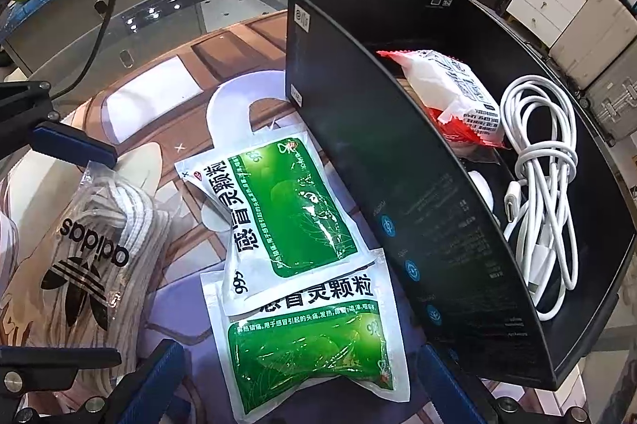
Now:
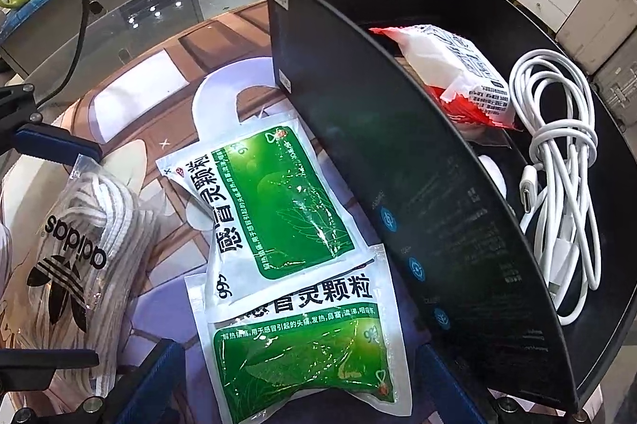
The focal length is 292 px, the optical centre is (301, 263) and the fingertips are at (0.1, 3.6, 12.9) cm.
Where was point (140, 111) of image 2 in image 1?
[155, 115]
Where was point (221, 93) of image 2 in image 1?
[234, 103]
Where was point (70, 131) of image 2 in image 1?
[84, 130]
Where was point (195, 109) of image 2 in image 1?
[209, 117]
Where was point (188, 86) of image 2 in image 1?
[202, 93]
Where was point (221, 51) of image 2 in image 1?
[233, 61]
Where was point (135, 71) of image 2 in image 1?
[147, 75]
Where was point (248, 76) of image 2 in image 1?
[260, 88]
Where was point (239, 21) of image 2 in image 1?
[250, 33]
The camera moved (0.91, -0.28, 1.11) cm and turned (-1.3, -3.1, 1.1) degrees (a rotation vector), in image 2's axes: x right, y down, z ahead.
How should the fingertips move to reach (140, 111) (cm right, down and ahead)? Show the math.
Match in image 1: (155, 115)
Lens distortion: too large to triangulate
Estimated depth: about 11.1 cm
Right of the camera: about -7.8 cm
Down from the camera: about -7.4 cm
Offset = (right, down, depth) - fingertips = (-7.8, -7.4, 11.1) - (0.1, 3.6, 12.9) = (-7.9, -11.0, -1.8) cm
Is that point where the fingertips would close? no
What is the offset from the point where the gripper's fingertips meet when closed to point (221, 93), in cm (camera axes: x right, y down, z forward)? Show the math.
Match in image 1: (234, 103)
Lens distortion: too large to triangulate
Estimated depth: about 11.2 cm
Right of the camera: about -3.7 cm
Down from the camera: about -7.7 cm
Offset = (right, down, depth) - fingertips = (-3.7, -7.7, 11.2) - (0.1, 3.6, 12.9) = (-3.8, -11.3, -1.7) cm
Is that point where the fingertips would close? no
